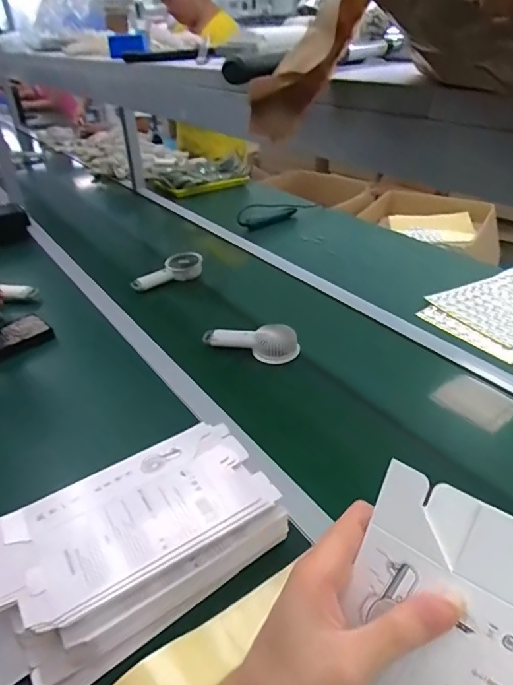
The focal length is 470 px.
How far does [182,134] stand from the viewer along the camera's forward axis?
5.911ft

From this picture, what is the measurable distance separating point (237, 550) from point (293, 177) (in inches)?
69.16

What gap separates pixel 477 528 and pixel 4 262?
4.435 feet

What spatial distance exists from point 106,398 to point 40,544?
21.57 inches

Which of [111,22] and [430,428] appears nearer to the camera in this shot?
[430,428]

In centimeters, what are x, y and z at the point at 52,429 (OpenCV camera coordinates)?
(-42.3, 18.1, 97.4)

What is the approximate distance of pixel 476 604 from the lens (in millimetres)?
227

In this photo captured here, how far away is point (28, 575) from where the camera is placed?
46.0cm

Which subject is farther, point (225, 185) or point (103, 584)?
point (225, 185)

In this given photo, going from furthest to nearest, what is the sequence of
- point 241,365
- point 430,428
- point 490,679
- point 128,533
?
point 241,365 > point 430,428 > point 128,533 > point 490,679

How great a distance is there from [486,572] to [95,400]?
35.62 inches

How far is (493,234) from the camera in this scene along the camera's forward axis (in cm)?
164.0

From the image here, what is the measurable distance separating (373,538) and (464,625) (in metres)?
0.056

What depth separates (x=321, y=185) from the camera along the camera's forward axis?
198.6 cm

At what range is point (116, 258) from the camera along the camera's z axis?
131.8 centimetres

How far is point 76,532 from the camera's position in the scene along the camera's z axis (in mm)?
503

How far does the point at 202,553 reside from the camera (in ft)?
1.652

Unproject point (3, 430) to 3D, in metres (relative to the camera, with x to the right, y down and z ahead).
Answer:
(-0.490, 0.171, 0.911)

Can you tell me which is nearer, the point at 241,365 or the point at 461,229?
the point at 241,365

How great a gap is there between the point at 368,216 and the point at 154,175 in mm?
861

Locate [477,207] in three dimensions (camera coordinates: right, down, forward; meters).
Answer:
(0.846, -0.516, 1.796)

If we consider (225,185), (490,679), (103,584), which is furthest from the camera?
(225,185)

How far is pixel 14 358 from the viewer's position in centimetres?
90.4
